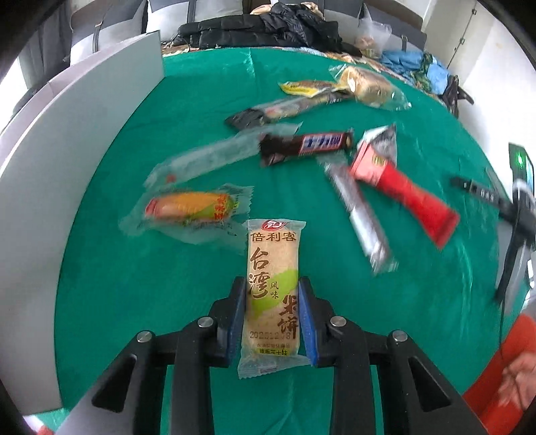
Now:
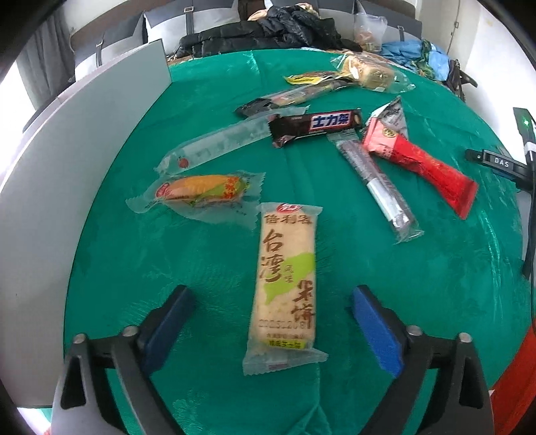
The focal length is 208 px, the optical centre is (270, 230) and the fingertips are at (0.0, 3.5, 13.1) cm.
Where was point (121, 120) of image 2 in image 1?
[110, 120]
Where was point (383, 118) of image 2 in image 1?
[374, 144]
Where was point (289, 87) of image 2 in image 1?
[283, 97]
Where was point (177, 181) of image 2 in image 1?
[166, 198]
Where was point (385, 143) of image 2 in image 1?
[373, 171]
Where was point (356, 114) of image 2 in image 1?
[348, 136]
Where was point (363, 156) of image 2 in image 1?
[350, 183]
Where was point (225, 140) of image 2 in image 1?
[214, 156]
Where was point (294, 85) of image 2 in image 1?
[289, 95]
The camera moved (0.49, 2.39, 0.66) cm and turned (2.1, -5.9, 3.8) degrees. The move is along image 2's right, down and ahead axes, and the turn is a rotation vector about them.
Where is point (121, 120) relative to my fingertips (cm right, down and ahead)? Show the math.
Match in image 1: (110, 120)
Lens distortion: too large to triangulate
Estimated depth ≈ 18.1 cm
Right of the camera ≈ -18.6 cm
Down from the camera ≈ -13.7 cm
From the fingertips = (right, down, depth) − fingertips = (-18.6, -13.7, 18.1) − (0.0, 3.5, 13.1) = (-18.6, -17.2, 5.0) cm
Between the fingers? no
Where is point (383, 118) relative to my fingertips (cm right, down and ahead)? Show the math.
Match in image 1: (374, 144)
Lens distortion: too large to triangulate
Estimated depth ≈ 16.6 cm
Right of the camera ≈ 11.6 cm
Down from the camera ≈ -11.5 cm
From the fingertips = (right, down, depth) − fingertips = (11.6, -11.5, 16.6) − (0.0, 3.5, 13.1) = (11.6, -15.0, 3.5) cm
Between the fingers? no
